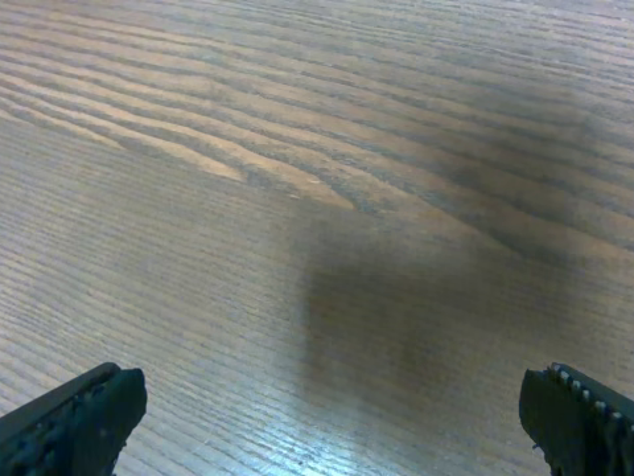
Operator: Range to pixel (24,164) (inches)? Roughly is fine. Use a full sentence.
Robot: The picture puts pixel (24,164) at a depth of 10 inches.
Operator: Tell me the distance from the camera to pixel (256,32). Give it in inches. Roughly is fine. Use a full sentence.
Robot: Relative to the camera, pixel (256,32) sits at a depth of 10 inches.
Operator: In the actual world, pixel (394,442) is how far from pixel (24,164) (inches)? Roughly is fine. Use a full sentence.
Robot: Measured point to point, pixel (394,442) and pixel (24,164) are 10 inches apart.
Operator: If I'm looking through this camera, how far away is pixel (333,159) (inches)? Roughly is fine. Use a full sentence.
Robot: From where the picture was taken, pixel (333,159) is about 9 inches away.
